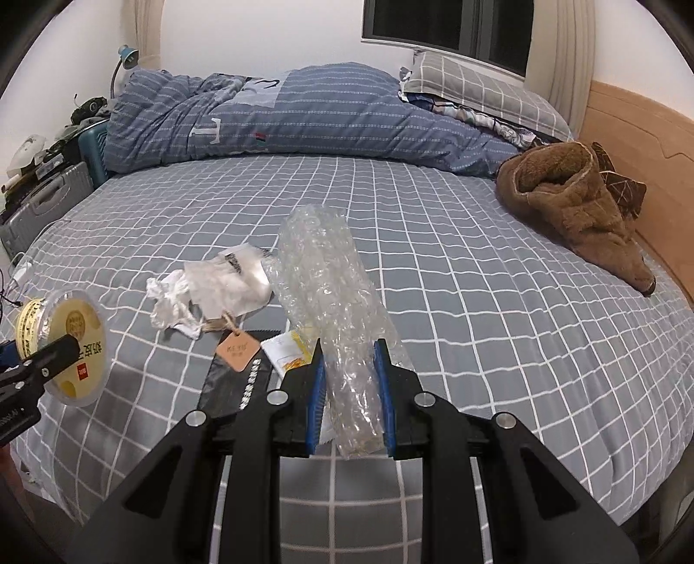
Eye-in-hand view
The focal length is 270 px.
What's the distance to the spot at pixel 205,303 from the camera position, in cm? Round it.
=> ~24 cm
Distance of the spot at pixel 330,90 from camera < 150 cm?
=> yes
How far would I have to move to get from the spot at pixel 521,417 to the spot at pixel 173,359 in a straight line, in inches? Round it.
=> ~14 in
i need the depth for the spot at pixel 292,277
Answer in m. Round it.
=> ~0.13 m
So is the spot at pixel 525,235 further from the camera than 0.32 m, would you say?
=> yes
